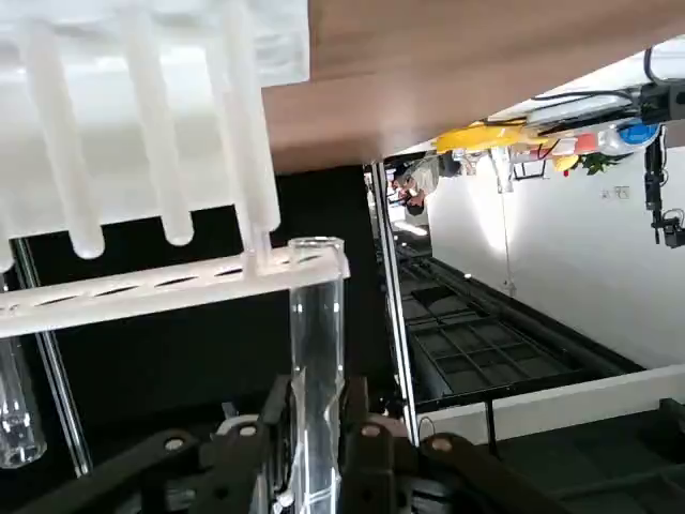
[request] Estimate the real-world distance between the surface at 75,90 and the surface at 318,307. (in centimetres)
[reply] Around 12.6 cm, point to point.
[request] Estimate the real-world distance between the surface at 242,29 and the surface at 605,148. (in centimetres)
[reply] Around 100.0 cm, point to point.
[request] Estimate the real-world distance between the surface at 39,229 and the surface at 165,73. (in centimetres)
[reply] Around 8.2 cm, point to point.
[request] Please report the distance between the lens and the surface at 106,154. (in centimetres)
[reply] It's about 16.6 cm away.
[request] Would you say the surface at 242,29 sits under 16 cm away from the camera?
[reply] yes
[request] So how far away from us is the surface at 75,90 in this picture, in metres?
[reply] About 0.158 m.
